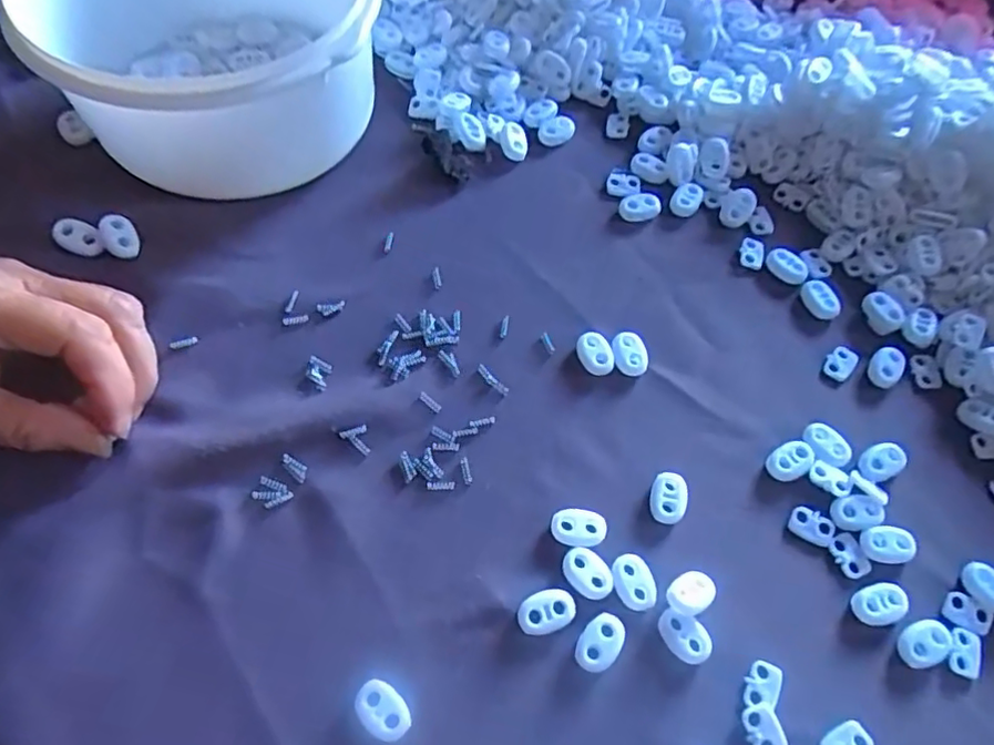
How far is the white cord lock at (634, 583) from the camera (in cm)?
26.4
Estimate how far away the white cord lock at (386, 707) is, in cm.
23.9
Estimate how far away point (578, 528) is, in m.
0.27
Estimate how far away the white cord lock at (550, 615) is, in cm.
25.7
